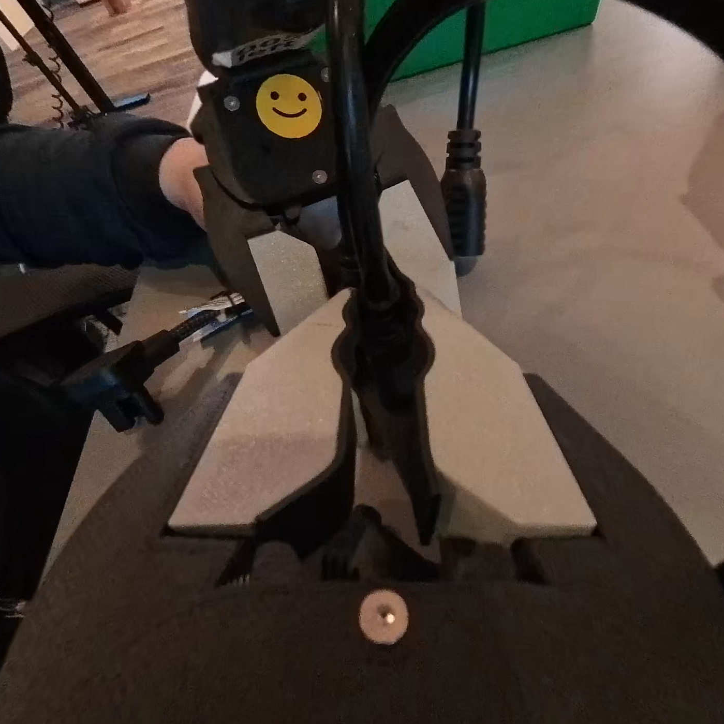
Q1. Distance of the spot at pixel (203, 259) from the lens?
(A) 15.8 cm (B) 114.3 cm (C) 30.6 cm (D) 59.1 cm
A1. (C)

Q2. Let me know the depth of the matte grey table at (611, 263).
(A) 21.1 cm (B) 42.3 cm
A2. (A)

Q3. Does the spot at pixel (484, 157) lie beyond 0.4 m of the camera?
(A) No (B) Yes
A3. (A)

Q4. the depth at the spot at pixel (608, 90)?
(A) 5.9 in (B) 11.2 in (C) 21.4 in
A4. (B)

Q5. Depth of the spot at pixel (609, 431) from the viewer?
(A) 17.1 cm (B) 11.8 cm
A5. (A)

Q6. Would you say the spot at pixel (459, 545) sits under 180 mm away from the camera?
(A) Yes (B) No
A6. (A)

